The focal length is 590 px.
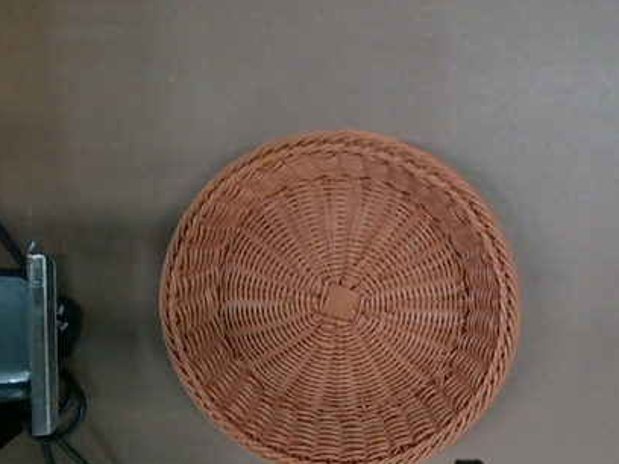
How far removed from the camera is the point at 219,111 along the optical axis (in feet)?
1.692

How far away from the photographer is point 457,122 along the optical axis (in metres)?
0.489

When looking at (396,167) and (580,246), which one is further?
(580,246)

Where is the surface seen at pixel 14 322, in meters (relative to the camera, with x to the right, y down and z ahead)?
(-0.243, 0.076, 0.504)

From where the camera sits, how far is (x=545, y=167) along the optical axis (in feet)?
1.591

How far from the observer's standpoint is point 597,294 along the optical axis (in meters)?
0.495

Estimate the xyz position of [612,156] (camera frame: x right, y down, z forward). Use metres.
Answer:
(0.254, -0.063, 0.476)

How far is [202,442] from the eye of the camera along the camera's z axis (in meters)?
0.569

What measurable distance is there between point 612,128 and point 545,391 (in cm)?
24.0

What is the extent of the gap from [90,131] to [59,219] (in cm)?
8.5

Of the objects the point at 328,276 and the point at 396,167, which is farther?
the point at 328,276

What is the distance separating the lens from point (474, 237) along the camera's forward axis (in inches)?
18.07

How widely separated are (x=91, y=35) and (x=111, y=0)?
0.033 m

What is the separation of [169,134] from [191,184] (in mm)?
46

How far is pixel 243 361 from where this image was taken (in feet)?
1.753

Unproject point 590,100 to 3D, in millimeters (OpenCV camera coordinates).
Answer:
(232, -108, 472)

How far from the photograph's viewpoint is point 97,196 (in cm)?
54.2

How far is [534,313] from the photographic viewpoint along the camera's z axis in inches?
19.87

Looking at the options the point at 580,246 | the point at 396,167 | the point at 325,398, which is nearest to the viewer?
the point at 396,167

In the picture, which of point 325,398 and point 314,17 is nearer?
point 314,17

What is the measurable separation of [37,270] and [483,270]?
1.163 ft

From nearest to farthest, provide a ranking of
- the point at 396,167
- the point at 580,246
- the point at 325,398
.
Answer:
the point at 396,167 → the point at 580,246 → the point at 325,398

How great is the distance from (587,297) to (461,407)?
0.149 meters
